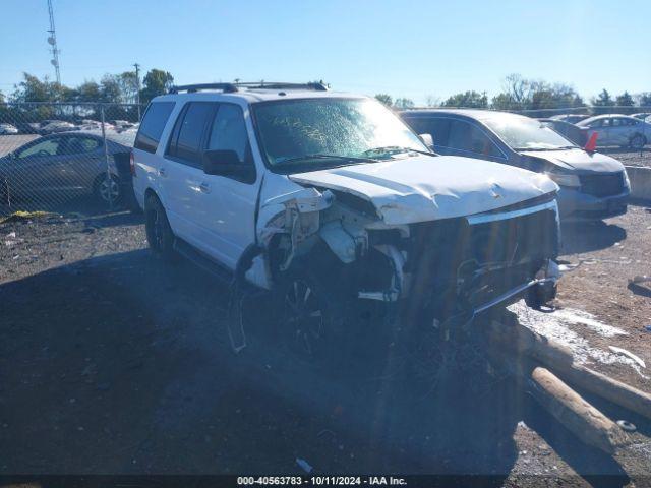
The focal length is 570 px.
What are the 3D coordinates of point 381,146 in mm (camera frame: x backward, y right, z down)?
(-5445, 539, -927)

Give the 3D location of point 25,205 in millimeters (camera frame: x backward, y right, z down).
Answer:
(-11672, -6127, -780)

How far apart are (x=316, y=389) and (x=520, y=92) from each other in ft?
144

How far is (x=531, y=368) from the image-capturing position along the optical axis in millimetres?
4262

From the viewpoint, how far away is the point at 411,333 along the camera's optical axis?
13.1 feet

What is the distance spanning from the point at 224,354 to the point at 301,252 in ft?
4.19

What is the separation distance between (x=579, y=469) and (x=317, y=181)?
8.57 feet

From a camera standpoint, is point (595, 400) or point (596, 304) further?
point (596, 304)

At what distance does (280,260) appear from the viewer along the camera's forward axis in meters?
4.75

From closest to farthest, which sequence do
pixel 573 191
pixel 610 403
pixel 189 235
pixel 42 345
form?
1. pixel 610 403
2. pixel 42 345
3. pixel 189 235
4. pixel 573 191

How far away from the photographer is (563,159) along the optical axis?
353 inches

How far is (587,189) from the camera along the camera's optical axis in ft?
28.9

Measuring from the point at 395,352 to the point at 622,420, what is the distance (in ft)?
5.30

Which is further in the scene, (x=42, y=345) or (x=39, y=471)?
(x=42, y=345)

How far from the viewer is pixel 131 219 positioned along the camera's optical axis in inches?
427

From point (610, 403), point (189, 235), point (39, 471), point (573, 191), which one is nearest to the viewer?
point (39, 471)

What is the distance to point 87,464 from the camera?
3.53 metres

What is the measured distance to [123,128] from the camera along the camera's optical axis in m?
14.0

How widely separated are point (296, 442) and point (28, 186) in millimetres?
10042

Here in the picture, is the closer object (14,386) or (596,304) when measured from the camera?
(14,386)

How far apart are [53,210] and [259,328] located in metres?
8.20

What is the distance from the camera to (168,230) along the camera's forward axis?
7.29 m

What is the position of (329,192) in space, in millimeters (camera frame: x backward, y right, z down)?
(-4152, 26, -374)
